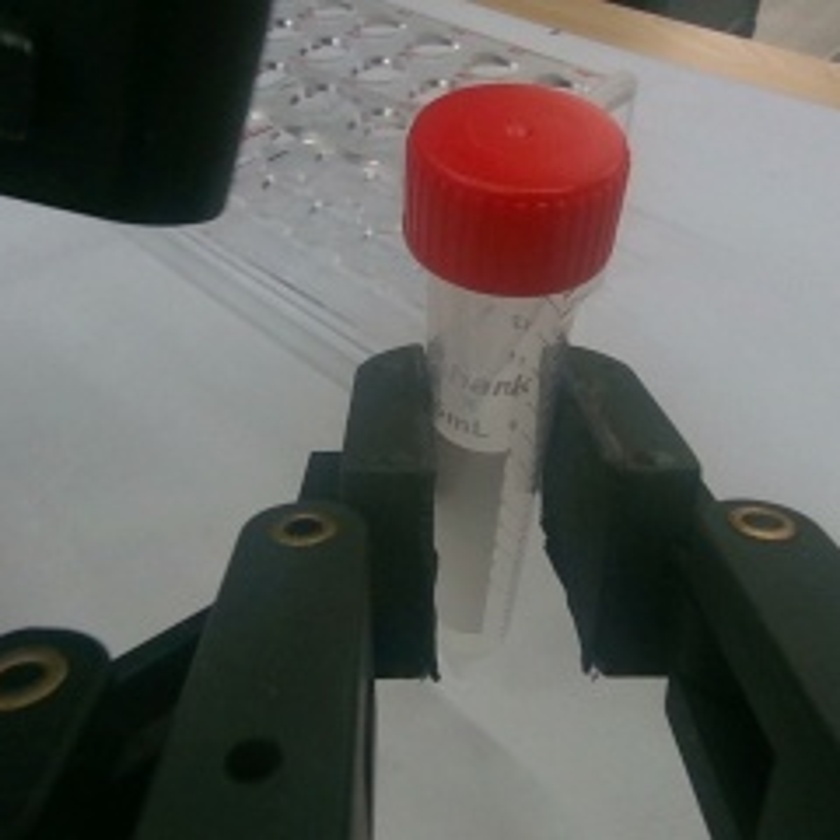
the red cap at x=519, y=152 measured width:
2 cm
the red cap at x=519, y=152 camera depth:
6 cm
